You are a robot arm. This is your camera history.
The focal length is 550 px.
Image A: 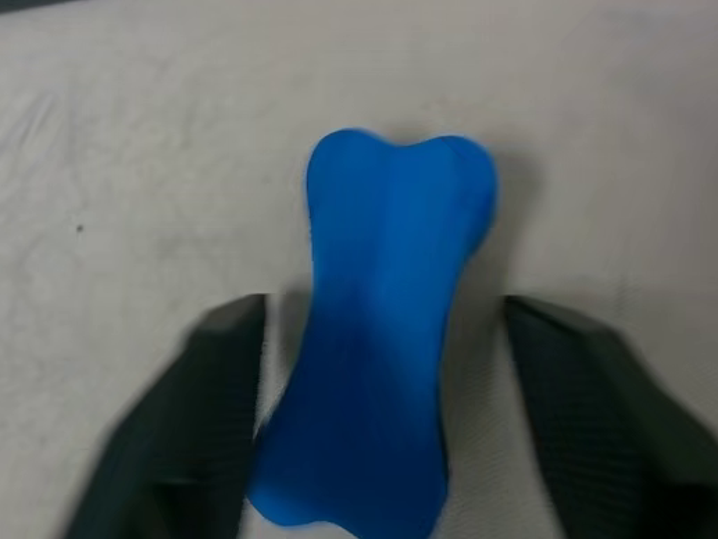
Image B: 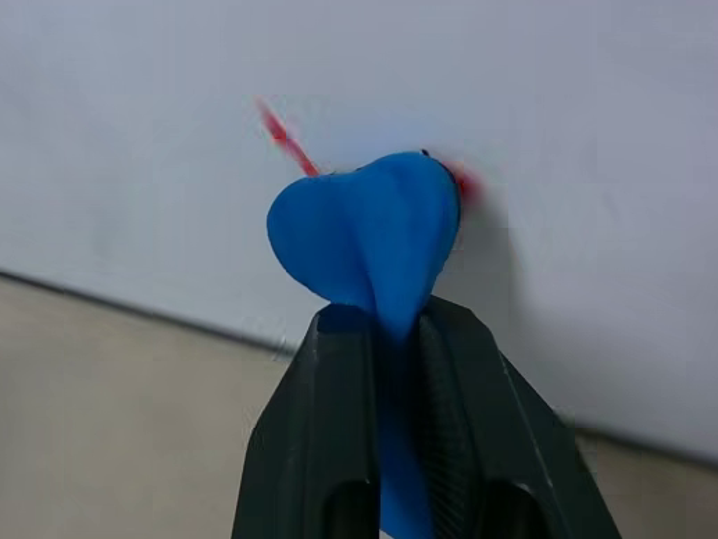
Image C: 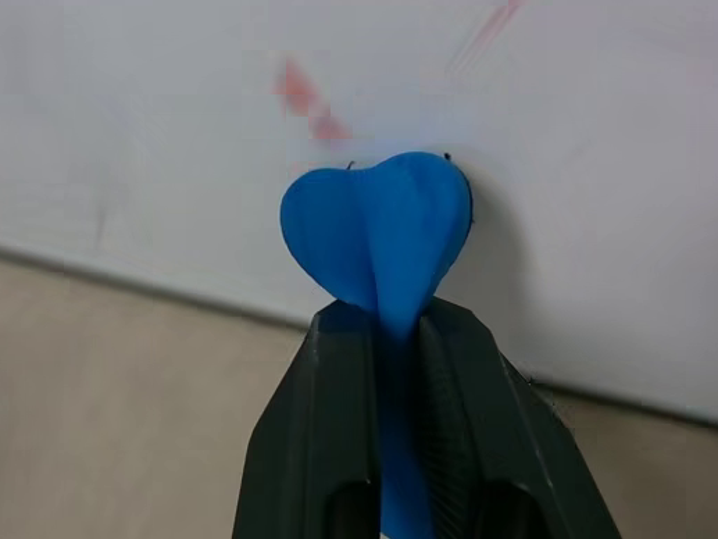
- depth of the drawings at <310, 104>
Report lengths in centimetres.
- Approx. 10.3 cm.
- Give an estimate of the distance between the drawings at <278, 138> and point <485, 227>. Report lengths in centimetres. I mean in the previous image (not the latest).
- Approx. 4.3 cm.
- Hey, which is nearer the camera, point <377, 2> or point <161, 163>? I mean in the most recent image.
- Point <377, 2>.
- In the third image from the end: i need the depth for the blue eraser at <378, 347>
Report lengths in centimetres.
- Approx. 9.5 cm.
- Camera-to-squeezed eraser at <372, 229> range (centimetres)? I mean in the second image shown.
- Approx. 9.3 cm.
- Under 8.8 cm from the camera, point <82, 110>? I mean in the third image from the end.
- No.
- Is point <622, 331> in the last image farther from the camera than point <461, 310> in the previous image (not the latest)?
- Yes.
